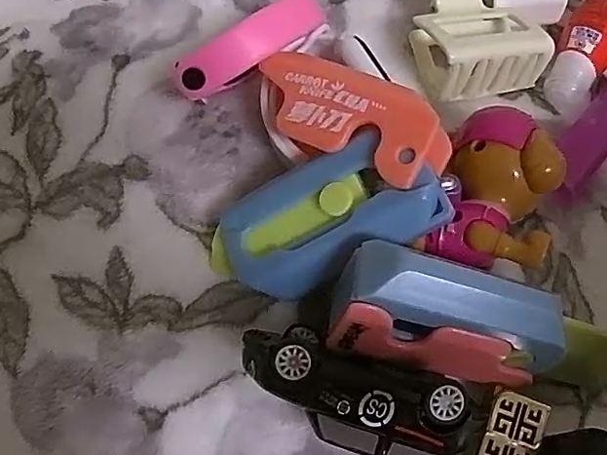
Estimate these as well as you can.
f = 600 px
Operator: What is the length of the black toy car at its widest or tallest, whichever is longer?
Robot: 6.7 centimeters.
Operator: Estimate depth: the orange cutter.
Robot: 17.9 centimeters.
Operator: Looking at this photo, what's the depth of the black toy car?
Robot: 15.9 centimeters.
